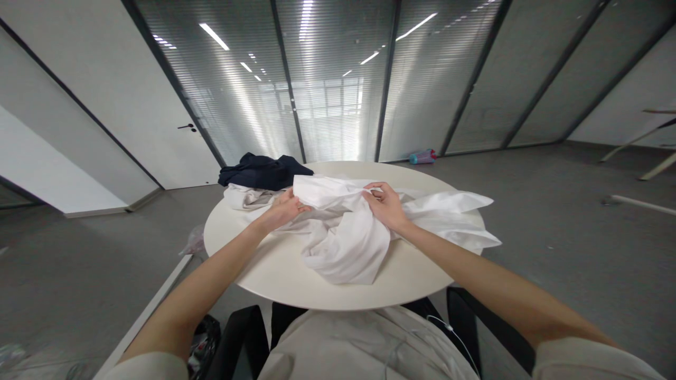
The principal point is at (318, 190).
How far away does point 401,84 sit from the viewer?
10.023ft

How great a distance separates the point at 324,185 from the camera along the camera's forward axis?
14.35 inches

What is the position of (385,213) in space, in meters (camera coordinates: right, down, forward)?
(0.128, 0.058, 0.319)

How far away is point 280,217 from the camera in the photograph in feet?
1.167

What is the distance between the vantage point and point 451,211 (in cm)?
43.5

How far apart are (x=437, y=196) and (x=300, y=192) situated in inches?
12.88

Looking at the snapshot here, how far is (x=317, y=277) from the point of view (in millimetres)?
294

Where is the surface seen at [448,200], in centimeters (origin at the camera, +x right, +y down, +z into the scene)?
(32.6, 3.5, 41.8)

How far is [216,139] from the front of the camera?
214.4 cm

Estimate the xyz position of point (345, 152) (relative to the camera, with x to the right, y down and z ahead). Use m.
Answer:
(1.121, -2.059, 6.832)

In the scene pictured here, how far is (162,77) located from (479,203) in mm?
2591

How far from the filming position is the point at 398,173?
688 mm

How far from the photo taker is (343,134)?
7009 mm

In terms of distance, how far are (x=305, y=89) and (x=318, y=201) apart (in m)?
4.467

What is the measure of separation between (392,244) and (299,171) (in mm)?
444

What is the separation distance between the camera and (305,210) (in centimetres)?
41.4

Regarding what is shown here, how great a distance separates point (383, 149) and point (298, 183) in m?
2.820
